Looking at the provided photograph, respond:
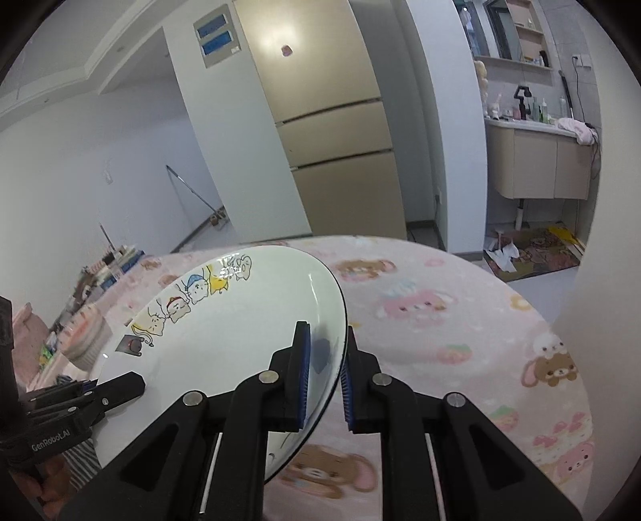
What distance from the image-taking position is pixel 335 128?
996 millimetres

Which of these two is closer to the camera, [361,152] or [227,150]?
[361,152]

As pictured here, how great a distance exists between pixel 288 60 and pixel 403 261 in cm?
108.3

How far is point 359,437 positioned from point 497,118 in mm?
1463

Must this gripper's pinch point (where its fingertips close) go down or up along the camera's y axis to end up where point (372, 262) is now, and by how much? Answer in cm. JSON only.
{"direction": "up", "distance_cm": 4.4}

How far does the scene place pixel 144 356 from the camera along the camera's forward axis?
0.163m

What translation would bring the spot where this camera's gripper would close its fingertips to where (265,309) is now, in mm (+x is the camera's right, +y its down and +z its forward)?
(-40, -7, 43)

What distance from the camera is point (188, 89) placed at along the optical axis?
1380mm

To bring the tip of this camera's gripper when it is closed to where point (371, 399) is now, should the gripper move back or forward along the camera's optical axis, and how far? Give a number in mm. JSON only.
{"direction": "back", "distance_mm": 58}

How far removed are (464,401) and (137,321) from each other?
245 millimetres

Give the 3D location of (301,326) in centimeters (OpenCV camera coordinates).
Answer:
(-0.9, 2.8, 11.3)

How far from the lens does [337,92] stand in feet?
2.911

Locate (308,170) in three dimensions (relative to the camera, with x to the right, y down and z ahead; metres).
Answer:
(-0.057, -0.481, 1.156)

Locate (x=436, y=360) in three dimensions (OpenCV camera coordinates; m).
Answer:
(0.108, 0.086, 0.198)

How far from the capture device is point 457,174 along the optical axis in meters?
1.039

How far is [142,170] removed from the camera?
223.4 cm

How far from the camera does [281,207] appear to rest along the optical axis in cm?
193.7

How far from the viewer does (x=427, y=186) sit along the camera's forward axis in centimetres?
155.4

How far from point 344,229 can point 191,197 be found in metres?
2.701

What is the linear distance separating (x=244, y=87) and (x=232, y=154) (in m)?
0.560

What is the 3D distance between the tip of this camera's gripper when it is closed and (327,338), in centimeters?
1.1

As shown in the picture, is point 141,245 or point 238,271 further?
point 141,245

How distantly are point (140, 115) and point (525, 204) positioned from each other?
4.098m

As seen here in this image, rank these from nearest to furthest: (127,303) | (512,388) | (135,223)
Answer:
(512,388) → (127,303) → (135,223)

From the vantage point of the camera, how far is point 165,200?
2.617 meters

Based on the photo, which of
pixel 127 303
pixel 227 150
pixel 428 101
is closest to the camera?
pixel 127 303

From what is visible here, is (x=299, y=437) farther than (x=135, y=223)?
No
